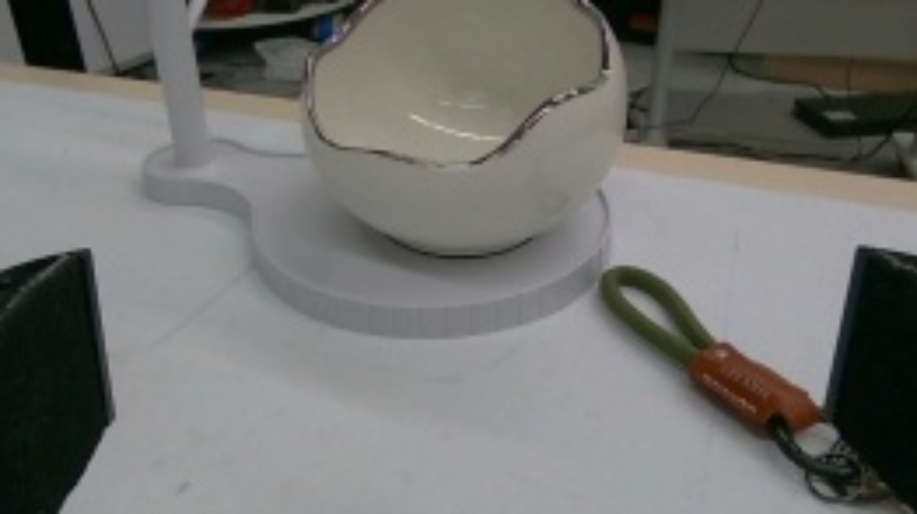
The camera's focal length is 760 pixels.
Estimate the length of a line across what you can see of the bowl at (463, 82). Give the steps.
Actual size ≈ 12.7 cm
Edge pixels: (306, 110), (624, 110)
Size in the image = 624 - 306 = 318 px
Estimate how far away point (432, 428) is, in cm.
25.5
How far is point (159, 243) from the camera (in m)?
0.372
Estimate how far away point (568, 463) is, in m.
0.239
